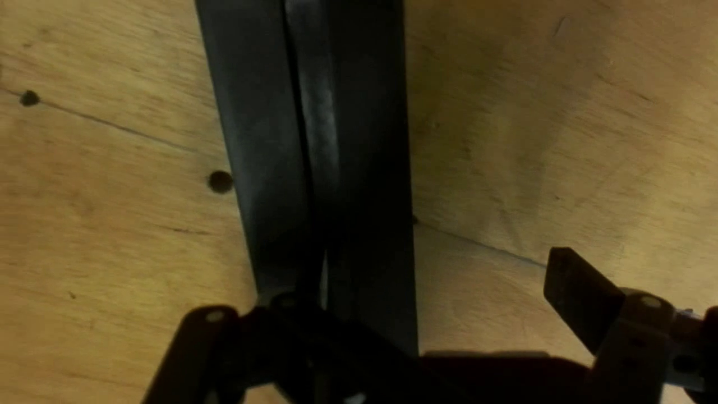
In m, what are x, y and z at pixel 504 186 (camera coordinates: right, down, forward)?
(0.060, -0.008, 0.172)

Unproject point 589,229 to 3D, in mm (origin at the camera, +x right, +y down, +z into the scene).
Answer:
(101, 11, 182)

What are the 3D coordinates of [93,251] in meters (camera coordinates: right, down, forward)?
(-0.110, 0.019, 0.169)

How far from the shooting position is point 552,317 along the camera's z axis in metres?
0.195

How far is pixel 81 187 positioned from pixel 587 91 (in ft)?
0.653

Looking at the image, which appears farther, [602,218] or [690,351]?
[602,218]

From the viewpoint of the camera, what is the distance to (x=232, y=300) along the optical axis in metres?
0.181

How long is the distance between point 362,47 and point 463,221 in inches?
3.33

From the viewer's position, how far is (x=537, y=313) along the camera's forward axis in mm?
194

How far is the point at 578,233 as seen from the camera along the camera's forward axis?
18.2cm

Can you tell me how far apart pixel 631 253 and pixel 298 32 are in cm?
17.2

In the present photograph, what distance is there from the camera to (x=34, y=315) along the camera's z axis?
179 millimetres

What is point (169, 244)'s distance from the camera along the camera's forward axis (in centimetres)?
17.0

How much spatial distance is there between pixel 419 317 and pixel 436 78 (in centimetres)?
10.6

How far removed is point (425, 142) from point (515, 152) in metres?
0.037

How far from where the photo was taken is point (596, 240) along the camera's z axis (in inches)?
7.24

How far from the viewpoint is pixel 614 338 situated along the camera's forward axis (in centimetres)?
9.2

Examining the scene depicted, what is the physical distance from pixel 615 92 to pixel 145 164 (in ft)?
0.601

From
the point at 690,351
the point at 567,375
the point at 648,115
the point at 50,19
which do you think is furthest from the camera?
the point at 648,115

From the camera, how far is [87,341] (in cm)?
18.5

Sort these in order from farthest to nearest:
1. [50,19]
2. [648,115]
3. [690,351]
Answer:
[648,115]
[50,19]
[690,351]

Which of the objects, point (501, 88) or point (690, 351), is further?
point (501, 88)
